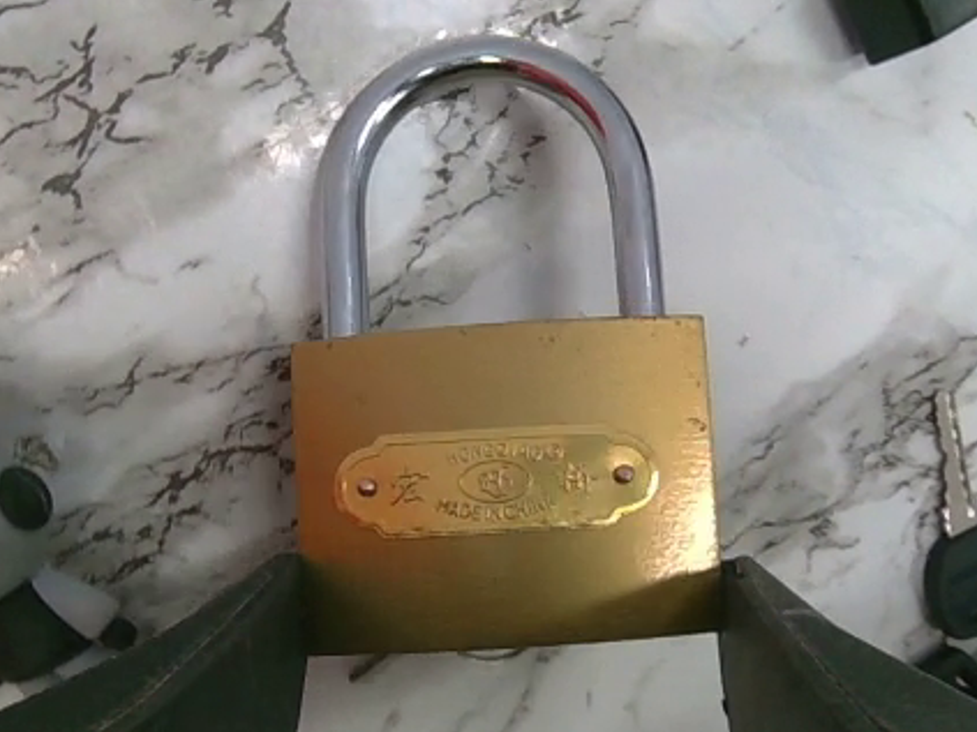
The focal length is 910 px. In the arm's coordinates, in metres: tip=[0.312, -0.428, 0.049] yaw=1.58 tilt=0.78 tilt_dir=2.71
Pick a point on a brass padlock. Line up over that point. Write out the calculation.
Brass padlock: at (506, 481)
Where the gripper would land: (517, 577)
Gap right in the image: about -0.004 m
Gap up in the image: about 0.018 m
Image right, in the arm's axes = (cos(yaw), sin(yaw)) = (cos(1.58), sin(1.58)) = (-0.009, 1.000)
Image up, in the arm's axes = (-sin(yaw), cos(yaw)) = (-1.000, -0.009)
Move = gap right * image right + gap up * image up = -0.004 * (-0.009, 1.000) + 0.018 * (-1.000, -0.009) = (-0.018, -0.004) m
Target = tip + move = (0.312, -0.428) + (-0.018, -0.004) = (0.294, -0.432) m
Distance to move = sqrt((-0.018)^2 + (-0.004)^2) = 0.018 m
Already lined up (within 0.02 m)? 0.018 < 0.02, so yes
